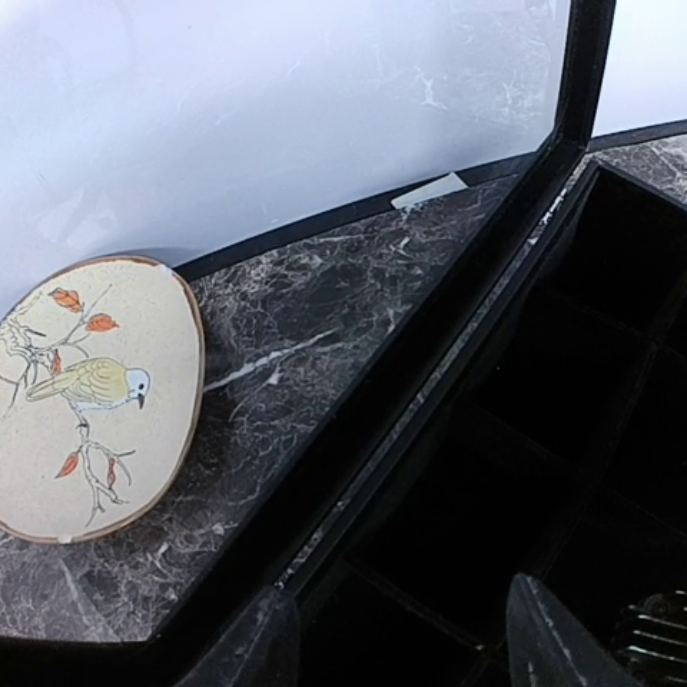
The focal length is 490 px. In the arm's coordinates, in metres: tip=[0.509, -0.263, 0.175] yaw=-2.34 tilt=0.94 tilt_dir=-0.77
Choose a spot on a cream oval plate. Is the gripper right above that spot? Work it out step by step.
Cream oval plate: at (86, 387)
Going straight down, the gripper lands at: (403, 603)
Gap right in the picture ≈ -0.203 m
Gap up in the picture ≈ 0.116 m
Picture right, in the arm's axes = (cos(yaw), sin(yaw)) = (cos(-2.34), sin(-2.34)) = (-0.696, -0.718)
Picture up, in the arm's axes = (-sin(yaw), cos(yaw)) = (0.718, -0.696)
Move = gap right · picture right + gap up · picture up = -0.203 · (-0.696, -0.718) + 0.116 · (0.718, -0.696) = (0.225, 0.065) m
Target = tip + move = (0.509, -0.263) + (0.225, 0.065) = (0.734, -0.198) m
Distance to move = √(0.225² + 0.065²) = 0.234 m
Lined up (within 0.02 m)? 0.234 ≥ 0.02, so no
